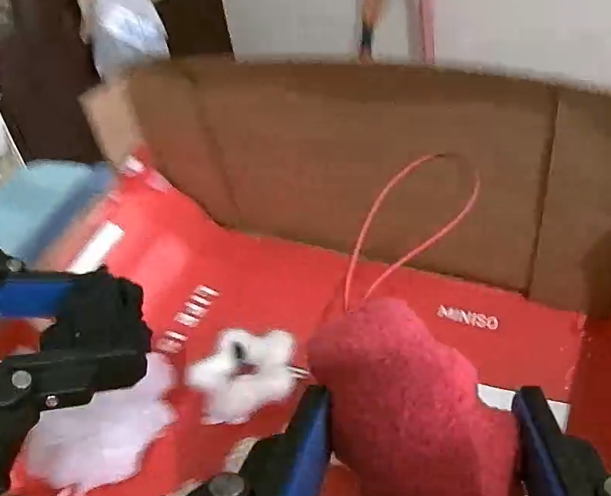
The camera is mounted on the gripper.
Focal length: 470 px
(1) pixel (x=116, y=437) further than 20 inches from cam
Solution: no
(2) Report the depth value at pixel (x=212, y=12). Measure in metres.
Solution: Maybe 1.421 metres.
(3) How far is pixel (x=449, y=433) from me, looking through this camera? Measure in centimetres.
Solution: Roughly 9.2 centimetres from the viewpoint.
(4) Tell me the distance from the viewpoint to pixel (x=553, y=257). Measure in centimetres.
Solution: 22.0 centimetres from the camera.
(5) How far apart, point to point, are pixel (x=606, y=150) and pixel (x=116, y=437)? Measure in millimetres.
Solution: ~255 millimetres
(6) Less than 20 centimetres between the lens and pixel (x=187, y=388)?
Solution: no
